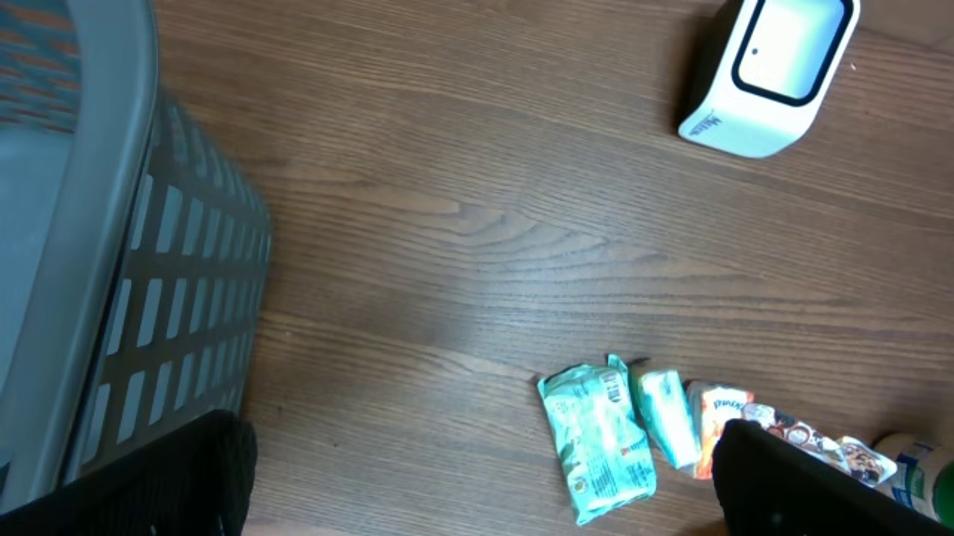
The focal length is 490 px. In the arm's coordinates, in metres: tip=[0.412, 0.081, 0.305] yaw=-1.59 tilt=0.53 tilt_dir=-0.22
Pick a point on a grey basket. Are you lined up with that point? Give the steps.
Grey basket: at (108, 255)
Going straight down, the gripper lands at: (434, 331)
Gap right in the image ≈ -0.092 m
Gap up in the image ≈ 0.038 m
Image right, in the arm's axes = (cos(yaw), sin(yaw)) = (cos(-1.59), sin(-1.59)) = (-0.019, -1.000)
Image up, in the arm's axes = (-sin(yaw), cos(yaw)) = (1.000, -0.019)
Move = gap right × image right + gap up × image up = -0.092 × (-0.019, -1.000) + 0.038 × (1.000, -0.019) = (0.040, 0.091) m
New position = tip + move = (0.412, 0.081) + (0.040, 0.091) = (0.452, 0.172) m
Distance to move = √(0.040² + 0.091²) = 0.099 m
Lined up (within 0.02 m)? 0.099 ≥ 0.02, so no
